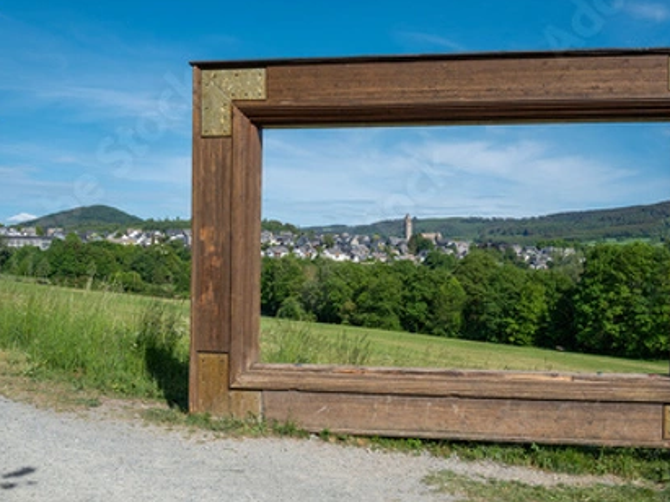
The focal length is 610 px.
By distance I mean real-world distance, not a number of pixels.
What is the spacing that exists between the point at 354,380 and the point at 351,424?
1.22 feet

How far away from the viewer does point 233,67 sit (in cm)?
548

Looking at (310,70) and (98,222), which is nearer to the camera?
(310,70)

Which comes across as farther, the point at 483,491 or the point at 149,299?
the point at 149,299

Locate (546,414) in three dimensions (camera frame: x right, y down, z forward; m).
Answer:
(1.72, 1.33, 4.88)

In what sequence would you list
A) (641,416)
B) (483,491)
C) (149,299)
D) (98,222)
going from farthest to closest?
(98,222) > (149,299) > (641,416) > (483,491)

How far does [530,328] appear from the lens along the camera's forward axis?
8.06m

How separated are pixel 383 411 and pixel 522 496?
1488mm

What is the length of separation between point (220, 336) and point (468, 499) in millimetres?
2580

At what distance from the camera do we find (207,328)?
5454 millimetres

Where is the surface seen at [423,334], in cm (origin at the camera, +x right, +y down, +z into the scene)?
(135, 129, 930)

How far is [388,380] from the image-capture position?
16.8 feet

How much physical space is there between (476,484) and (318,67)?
3593 millimetres

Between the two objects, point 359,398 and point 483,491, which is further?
point 359,398

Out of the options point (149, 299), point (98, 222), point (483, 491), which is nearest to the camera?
point (483, 491)

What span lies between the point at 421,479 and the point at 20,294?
8.29 m

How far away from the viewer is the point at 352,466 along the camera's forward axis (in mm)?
4455

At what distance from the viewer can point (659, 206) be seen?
5789mm

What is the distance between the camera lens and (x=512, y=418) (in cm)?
492

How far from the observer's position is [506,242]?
23.5 feet

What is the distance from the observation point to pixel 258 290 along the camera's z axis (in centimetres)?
569

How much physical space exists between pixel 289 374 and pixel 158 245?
4677 mm

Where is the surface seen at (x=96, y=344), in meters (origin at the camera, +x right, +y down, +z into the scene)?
(-2.93, 1.16, 7.74)
